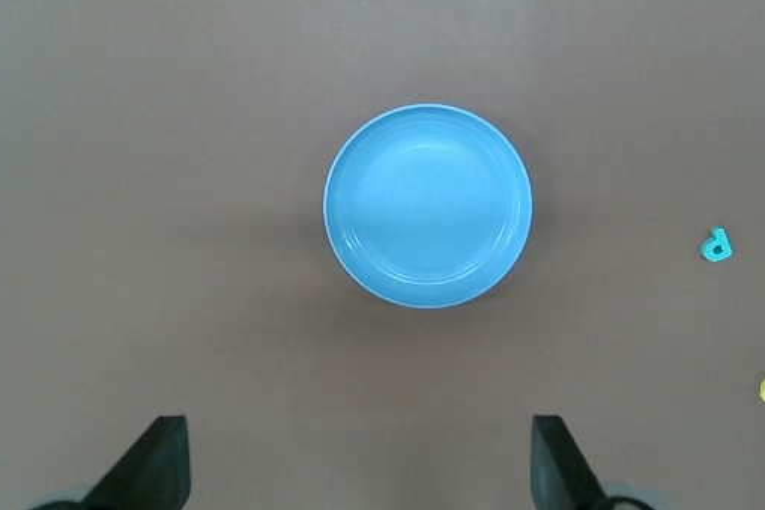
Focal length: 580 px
- width of the blue plate seen at (427, 206): 0.20 m.
